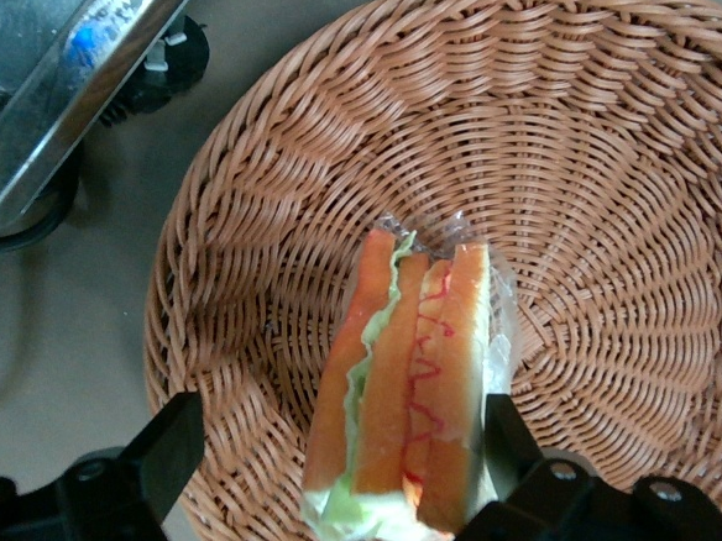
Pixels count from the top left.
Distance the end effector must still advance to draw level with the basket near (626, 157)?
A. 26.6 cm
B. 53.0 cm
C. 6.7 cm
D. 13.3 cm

C.

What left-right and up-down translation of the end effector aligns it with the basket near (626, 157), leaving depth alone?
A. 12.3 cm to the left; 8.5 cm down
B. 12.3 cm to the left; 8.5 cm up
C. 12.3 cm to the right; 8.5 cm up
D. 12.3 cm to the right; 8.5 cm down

C.

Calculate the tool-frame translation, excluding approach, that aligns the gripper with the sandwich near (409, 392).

1.9 cm to the right; 1.9 cm up

